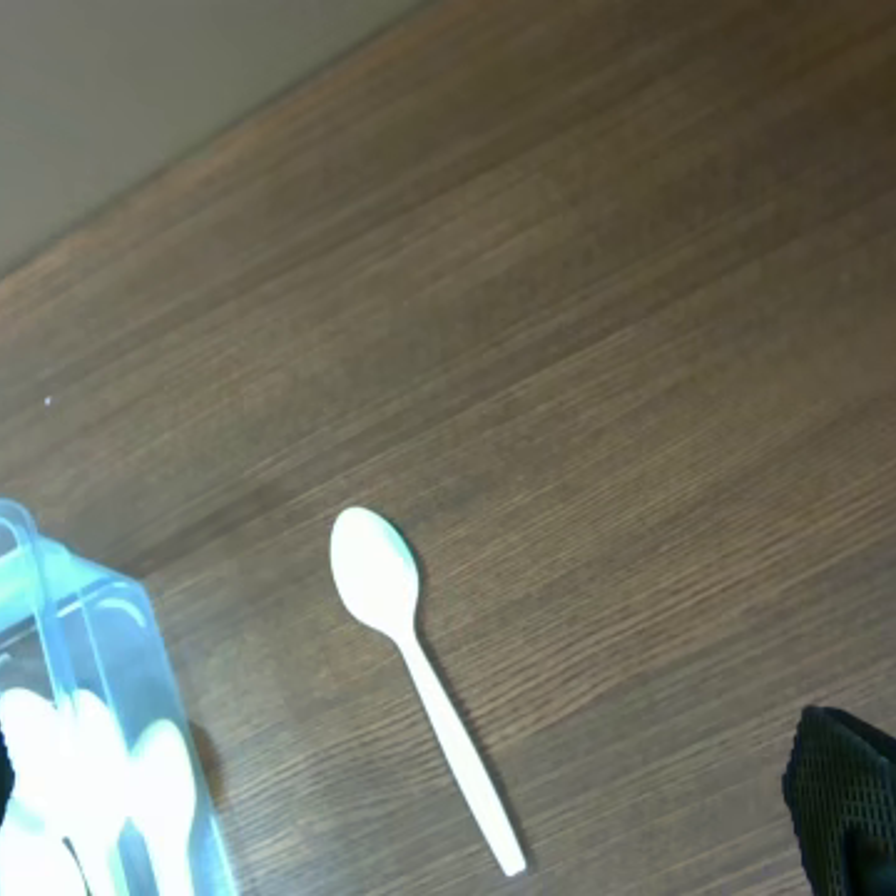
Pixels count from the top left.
### Looking at the image, is the white spoon seen at 163,800 situated on the gripper's left or right?
left

### The white spoon seen at 163,800 — how far ahead of the fingertips along the approach axis in metres? Just the number.
0.18

### Would you say the end effector should go up or down, in its camera view, to point directly at the white spoon seen at 163,800?
down

